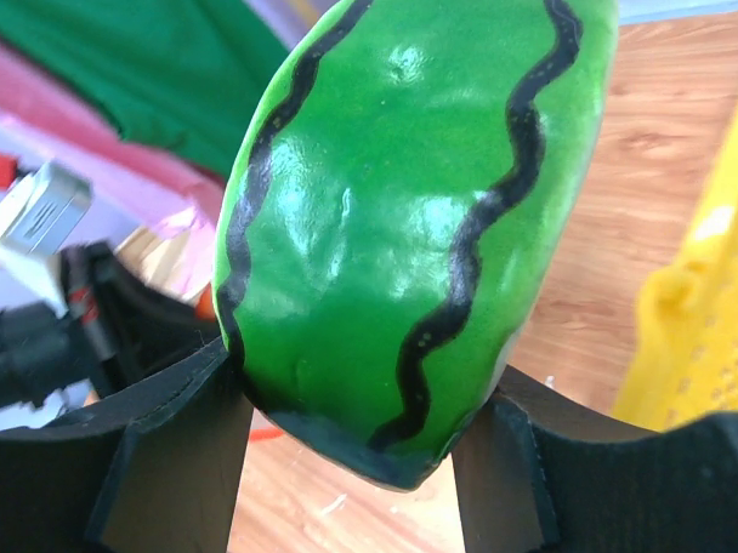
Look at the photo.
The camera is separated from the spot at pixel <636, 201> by 43.5 cm.
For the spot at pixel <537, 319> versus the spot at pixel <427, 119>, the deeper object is the spot at pixel <537, 319>.
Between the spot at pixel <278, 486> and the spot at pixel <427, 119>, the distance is 53.9 cm.
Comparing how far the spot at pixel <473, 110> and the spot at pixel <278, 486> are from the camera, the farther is the spot at pixel <278, 486>.
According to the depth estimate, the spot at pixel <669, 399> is 35.9 cm from the camera.
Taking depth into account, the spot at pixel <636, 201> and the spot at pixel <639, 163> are 4.3 cm apart.
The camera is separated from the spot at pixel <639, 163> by 44.7 cm.
